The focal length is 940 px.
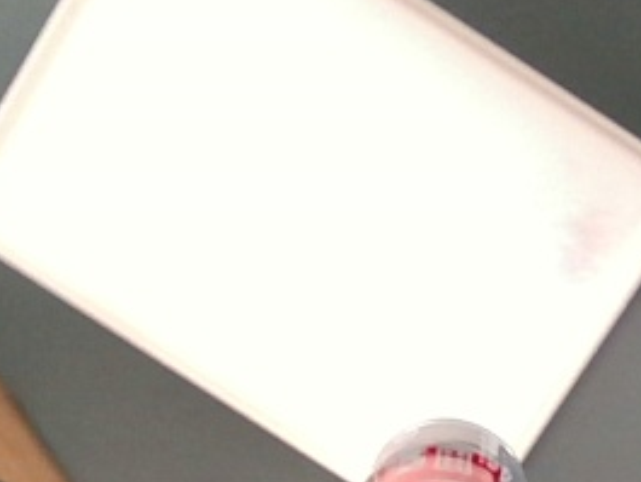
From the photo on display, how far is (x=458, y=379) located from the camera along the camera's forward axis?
0.566 meters

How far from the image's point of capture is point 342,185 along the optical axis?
0.581 m

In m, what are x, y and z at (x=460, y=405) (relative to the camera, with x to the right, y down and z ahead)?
(0.086, 0.101, 0.564)

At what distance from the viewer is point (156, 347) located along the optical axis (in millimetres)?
596

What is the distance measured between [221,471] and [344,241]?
0.164 meters

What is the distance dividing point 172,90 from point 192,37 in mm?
34

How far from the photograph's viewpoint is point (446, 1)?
0.574 metres

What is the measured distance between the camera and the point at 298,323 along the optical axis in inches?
22.93

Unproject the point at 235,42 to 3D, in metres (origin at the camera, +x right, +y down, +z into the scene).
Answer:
(-0.048, -0.117, 0.594)

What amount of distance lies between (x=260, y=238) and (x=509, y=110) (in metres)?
0.170

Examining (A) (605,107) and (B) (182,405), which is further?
(B) (182,405)

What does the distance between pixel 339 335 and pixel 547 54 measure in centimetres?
21.1

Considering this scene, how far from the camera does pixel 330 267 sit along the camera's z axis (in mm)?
581

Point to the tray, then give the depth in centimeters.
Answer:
(276,148), 58.8 centimeters

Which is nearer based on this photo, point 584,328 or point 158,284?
point 584,328

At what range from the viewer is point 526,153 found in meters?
0.563

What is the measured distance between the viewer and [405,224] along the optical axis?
57.4 centimetres
